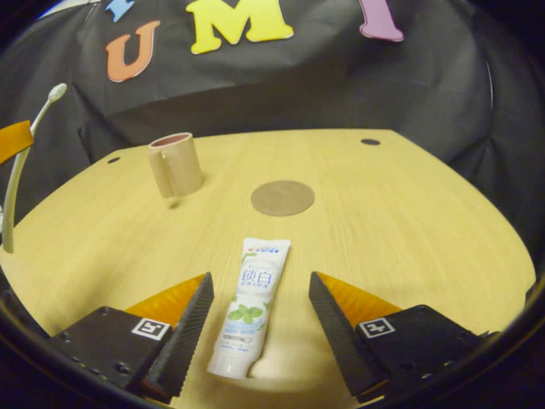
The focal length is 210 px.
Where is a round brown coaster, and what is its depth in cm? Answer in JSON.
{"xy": [282, 197], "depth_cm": 30.9}
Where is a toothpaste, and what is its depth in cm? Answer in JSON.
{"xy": [248, 324], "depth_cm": 12.1}
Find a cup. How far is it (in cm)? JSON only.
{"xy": [173, 157], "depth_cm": 30.5}
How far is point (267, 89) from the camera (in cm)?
59.9
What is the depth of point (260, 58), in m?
0.543
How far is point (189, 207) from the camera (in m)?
0.307
